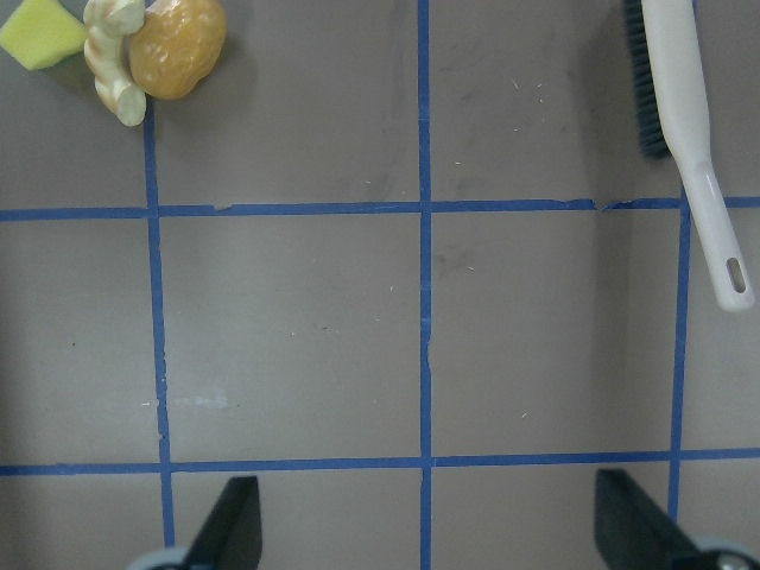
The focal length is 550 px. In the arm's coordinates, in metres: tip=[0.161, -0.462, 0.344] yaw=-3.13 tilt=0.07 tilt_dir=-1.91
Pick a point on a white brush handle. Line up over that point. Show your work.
White brush handle: pixel (669, 18)
Spot straight below the gripper: (389, 337)
Gap right in the picture ≈ 0.223 m
Gap up in the picture ≈ 0.254 m
Picture right, in the arm's axes = (cos(yaw), sin(yaw)) = (cos(-3.13), sin(-3.13)) = (-1.000, -0.012)
Picture up, in the arm's axes = (-sin(yaw), cos(yaw)) = (0.012, -1.000)
Move = gap right × picture right + gap up × picture up = 0.223 × (-1.000, -0.012) + 0.254 × (0.012, -1.000) = (-0.220, -0.257) m
Goal = tip + move = (0.161, -0.462) + (-0.220, -0.257) = (-0.059, -0.719) m
Distance to move = √((-0.220)² + (-0.257)²) = 0.338 m
Lined up already (within 0.02 m)? 0.338 ≥ 0.02, so no
